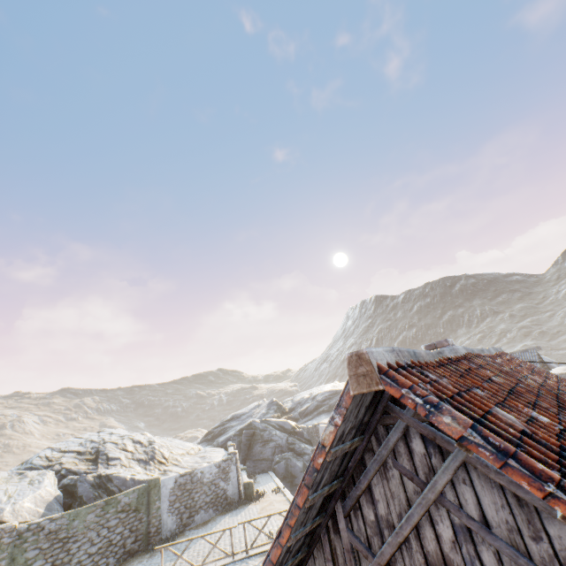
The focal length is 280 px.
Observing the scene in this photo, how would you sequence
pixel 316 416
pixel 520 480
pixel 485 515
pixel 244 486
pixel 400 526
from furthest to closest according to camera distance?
pixel 316 416
pixel 244 486
pixel 400 526
pixel 485 515
pixel 520 480

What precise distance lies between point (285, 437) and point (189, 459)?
31.2 feet

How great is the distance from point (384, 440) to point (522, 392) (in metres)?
1.94

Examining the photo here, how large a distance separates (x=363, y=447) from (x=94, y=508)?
60.7 ft

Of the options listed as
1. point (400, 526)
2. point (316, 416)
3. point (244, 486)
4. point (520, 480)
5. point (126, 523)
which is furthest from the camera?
point (316, 416)

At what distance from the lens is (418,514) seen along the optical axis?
7.91ft

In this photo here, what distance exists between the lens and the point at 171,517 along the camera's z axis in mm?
16578

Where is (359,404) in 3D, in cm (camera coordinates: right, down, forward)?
(67, 106, 247)

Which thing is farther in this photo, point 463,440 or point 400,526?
point 400,526

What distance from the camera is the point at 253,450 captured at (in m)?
29.5

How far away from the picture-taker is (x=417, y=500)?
8.02ft

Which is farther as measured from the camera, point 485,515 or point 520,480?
point 485,515

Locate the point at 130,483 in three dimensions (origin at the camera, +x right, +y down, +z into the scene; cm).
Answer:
(-958, 1257, 1777)

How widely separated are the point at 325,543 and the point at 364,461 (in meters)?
1.00

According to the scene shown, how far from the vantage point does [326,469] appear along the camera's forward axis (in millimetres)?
2545

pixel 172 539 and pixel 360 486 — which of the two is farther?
pixel 172 539

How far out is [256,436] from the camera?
99.8ft

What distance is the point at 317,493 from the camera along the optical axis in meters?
2.59

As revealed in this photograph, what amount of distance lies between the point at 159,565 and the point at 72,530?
4556 millimetres

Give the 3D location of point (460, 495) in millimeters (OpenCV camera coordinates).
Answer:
(1422, 1706, 2270)

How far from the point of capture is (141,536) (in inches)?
602

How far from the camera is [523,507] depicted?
2.01 metres

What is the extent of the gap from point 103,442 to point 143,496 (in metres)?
11.7
